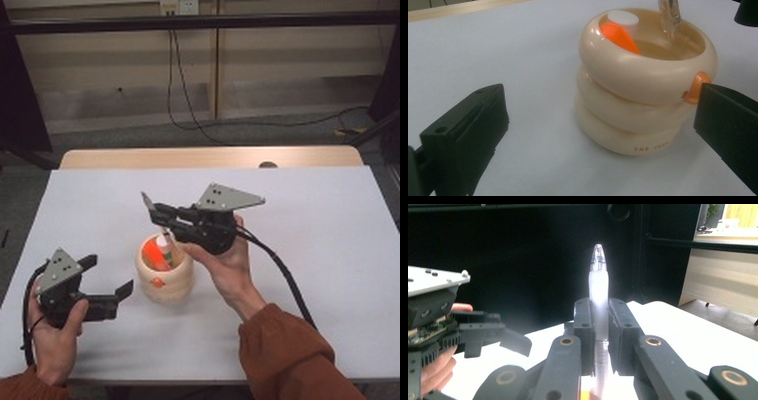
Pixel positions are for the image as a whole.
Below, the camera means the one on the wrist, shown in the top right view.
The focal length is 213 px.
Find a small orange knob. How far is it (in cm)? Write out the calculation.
Pixel: (694, 86)
Opposite edges: (688, 103), (705, 73)
Size in the image = √((705 - 688)² + (103 - 73)²) = 34 px
Actual size ≈ 2.1 cm
Depth = focal length · actual size / size in the image = 213 · 2.1 / 34 = 13.2 cm
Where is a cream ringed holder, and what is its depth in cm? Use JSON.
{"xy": [646, 83], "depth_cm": 12.8}
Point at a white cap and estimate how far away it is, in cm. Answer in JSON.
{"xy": [623, 18], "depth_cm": 17.0}
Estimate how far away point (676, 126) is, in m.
0.162
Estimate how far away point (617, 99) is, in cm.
14.9
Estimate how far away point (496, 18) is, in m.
0.358
